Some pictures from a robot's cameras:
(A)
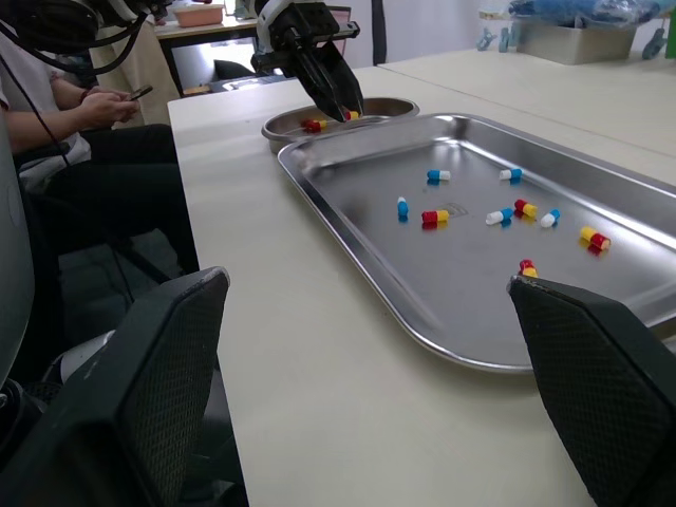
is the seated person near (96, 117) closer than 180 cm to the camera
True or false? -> True
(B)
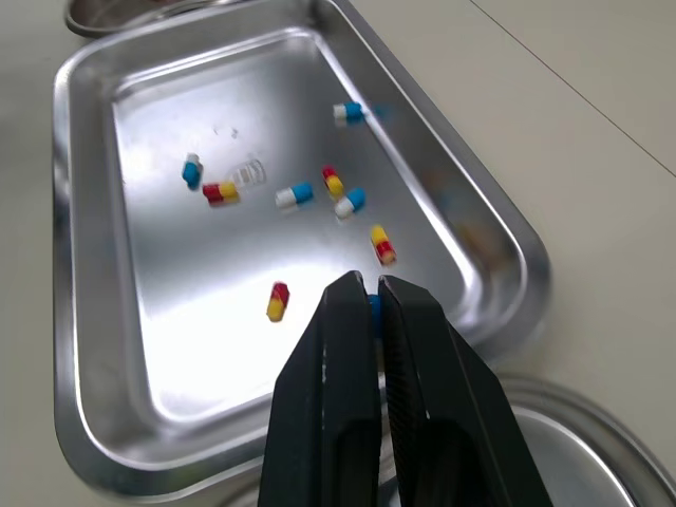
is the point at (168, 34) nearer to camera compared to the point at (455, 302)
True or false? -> False
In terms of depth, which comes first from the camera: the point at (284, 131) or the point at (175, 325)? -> The point at (175, 325)
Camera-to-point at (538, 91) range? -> 27.3 cm
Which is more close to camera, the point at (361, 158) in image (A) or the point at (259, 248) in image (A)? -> The point at (259, 248) in image (A)
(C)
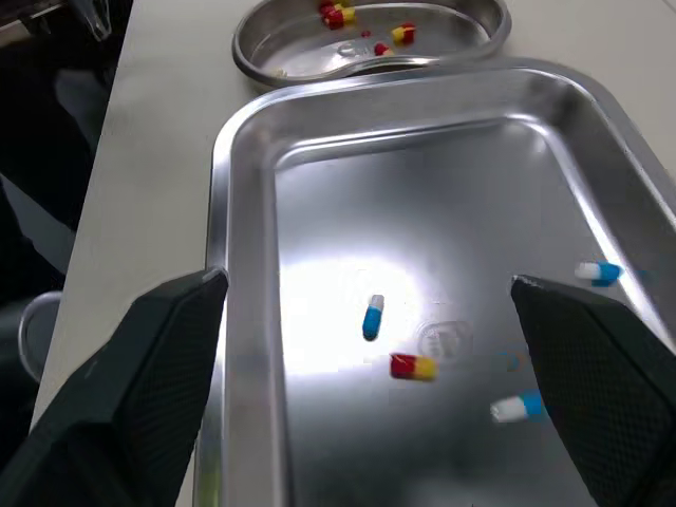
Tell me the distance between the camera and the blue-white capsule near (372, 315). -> 19.1 cm
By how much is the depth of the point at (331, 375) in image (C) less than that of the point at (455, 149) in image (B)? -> 3.3 cm
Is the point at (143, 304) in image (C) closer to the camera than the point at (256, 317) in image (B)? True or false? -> True
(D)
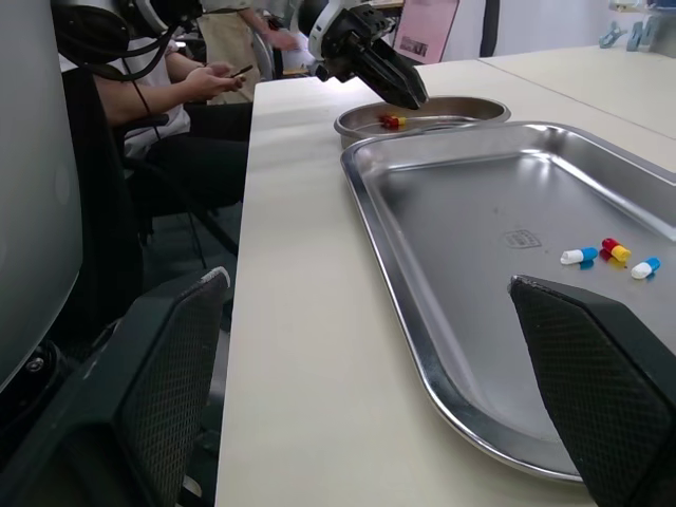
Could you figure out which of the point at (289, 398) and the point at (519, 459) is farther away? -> The point at (289, 398)
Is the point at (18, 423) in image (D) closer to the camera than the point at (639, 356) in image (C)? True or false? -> False
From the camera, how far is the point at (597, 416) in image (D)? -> 7.0 cm
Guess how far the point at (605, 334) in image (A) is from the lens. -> 6.9 cm
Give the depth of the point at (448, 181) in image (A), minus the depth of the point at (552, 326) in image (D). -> 26.4 cm
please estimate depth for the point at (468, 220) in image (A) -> 29.2 cm
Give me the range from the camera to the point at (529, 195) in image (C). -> 22.5 cm
